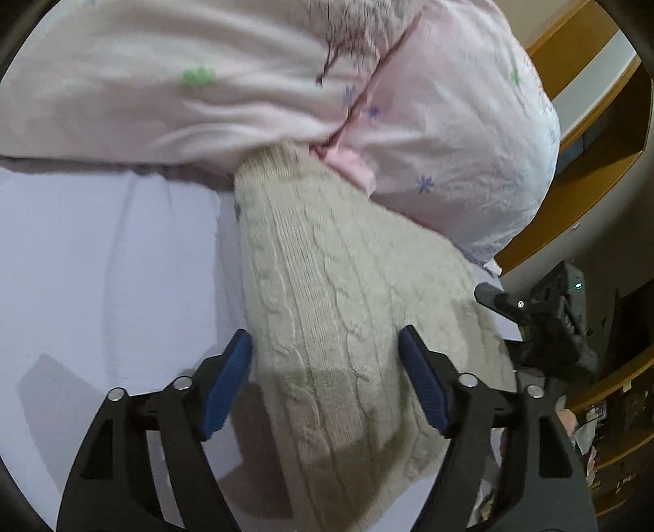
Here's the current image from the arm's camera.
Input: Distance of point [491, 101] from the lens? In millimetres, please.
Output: Estimated at 187 millimetres.
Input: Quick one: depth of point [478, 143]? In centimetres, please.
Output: Looks like 20.5 centimetres.
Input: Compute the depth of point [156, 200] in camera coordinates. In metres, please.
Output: 0.140 metres or so.
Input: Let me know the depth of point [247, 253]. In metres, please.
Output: It's about 0.130 metres away.
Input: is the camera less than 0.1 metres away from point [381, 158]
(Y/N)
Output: N
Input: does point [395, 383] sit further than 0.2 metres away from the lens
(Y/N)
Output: N
